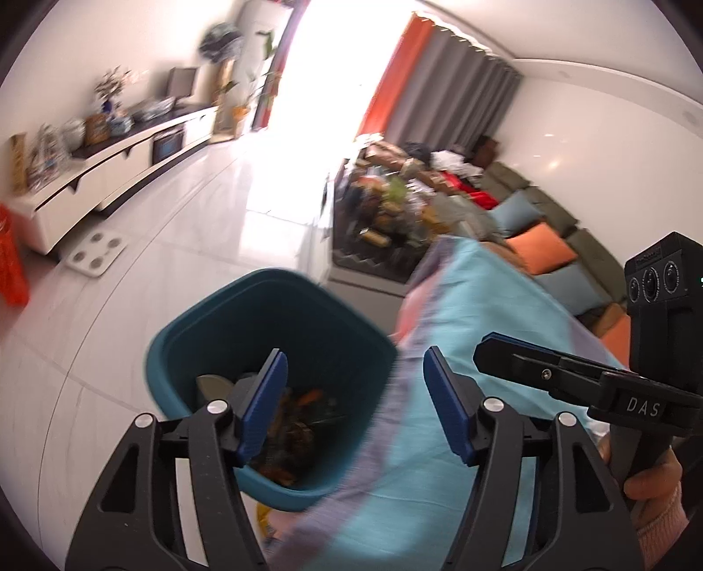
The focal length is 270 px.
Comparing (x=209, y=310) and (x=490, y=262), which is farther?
(x=490, y=262)

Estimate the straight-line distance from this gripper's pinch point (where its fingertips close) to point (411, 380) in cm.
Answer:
7.2

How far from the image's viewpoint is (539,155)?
2083 millimetres

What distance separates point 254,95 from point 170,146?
4.741ft

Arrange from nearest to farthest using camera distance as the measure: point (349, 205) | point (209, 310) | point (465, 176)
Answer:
point (209, 310) → point (349, 205) → point (465, 176)

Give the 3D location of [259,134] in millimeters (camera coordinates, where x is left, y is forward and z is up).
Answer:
(1120, 2667, 1721)

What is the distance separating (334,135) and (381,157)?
1554mm

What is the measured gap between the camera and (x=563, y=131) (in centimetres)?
174.5

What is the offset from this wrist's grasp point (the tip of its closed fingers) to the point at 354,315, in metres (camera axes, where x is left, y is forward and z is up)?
(0.001, 0.099, 0.005)

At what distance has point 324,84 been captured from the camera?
2.65 meters

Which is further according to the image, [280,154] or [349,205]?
[280,154]

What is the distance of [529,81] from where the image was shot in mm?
2156

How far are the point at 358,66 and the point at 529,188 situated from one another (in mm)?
2395

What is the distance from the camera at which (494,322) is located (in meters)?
0.23

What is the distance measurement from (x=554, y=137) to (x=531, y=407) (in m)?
2.99

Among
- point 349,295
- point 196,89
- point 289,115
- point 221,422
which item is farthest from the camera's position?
point 289,115

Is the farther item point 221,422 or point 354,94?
point 354,94

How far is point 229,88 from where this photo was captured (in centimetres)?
192.4

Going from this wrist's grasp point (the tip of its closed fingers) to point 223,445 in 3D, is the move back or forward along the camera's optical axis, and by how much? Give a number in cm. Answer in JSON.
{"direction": "back", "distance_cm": 7.4}

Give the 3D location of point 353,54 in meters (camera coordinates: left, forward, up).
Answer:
(0.026, 2.377, 2.731)

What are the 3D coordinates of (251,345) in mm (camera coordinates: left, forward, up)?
(102, 244, -63)

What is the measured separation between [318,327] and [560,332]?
12.38 inches

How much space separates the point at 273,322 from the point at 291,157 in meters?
2.51

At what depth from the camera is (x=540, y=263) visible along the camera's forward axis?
4.762 ft

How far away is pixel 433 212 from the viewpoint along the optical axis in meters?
0.97

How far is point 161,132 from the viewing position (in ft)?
3.82

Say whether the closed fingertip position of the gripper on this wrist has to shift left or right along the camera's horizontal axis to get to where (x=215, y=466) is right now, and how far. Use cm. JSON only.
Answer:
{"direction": "left", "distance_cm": 3.3}
